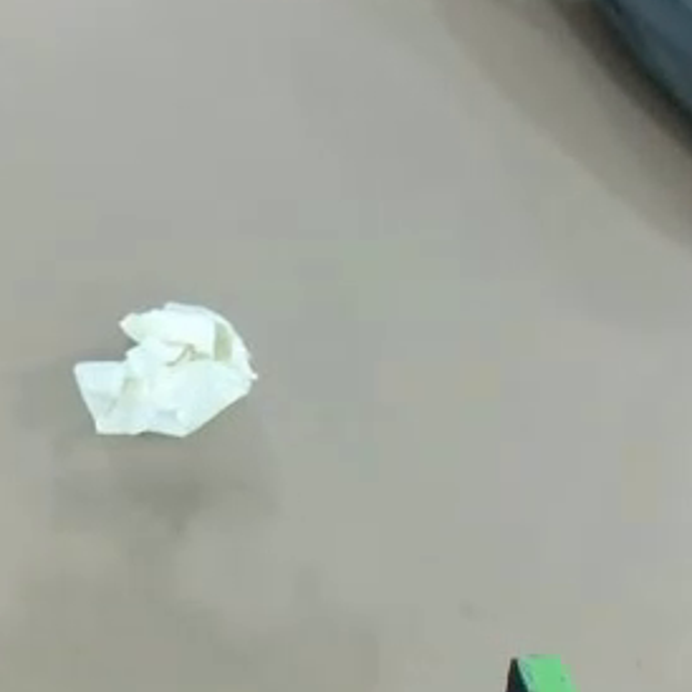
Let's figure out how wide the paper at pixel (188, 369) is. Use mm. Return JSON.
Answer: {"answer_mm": 64}
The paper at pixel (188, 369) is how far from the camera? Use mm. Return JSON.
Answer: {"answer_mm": 348}
